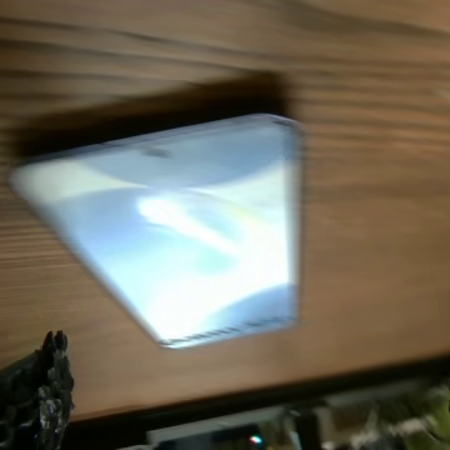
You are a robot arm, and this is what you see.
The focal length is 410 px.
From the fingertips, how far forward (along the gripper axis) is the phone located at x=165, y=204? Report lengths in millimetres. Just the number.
42
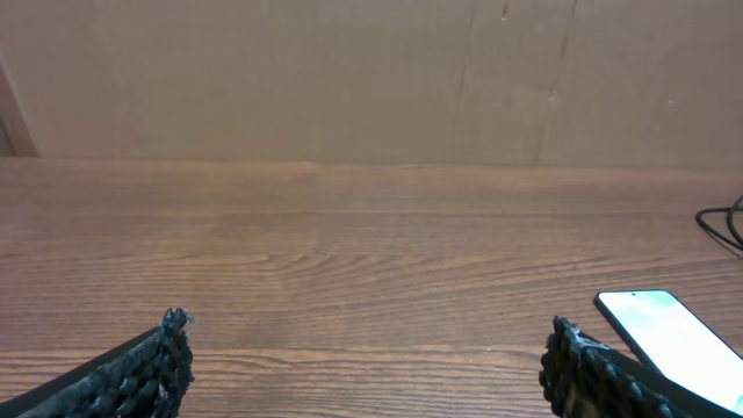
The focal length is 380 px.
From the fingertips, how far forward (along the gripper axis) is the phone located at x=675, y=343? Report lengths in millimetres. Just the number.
157
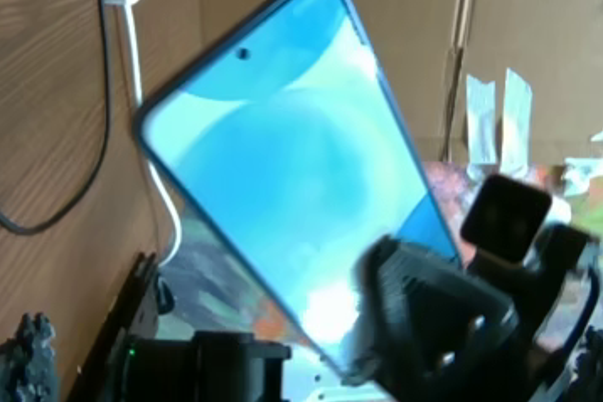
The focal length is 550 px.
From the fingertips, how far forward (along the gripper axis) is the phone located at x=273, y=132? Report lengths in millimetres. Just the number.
82
